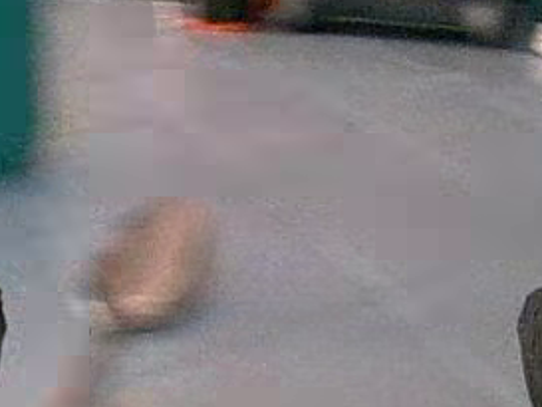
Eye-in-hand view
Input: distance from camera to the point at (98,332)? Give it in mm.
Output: 256 millimetres.
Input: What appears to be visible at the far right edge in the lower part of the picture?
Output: A dark gripper finger tip
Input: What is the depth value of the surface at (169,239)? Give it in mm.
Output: Around 278 millimetres.
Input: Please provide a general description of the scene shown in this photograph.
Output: The photograph is a blurry, low-quality view of a greyish surface with a brownish, rounded shape in the lower left. A green area appears at the upper left edge, while a dark band and a bright red-orange patch lie along the top. Dark tips, probably belonging to the gripper, are partly visible at the left and right edges.
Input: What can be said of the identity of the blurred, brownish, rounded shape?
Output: An unclear tan-brown object, blurred by motion
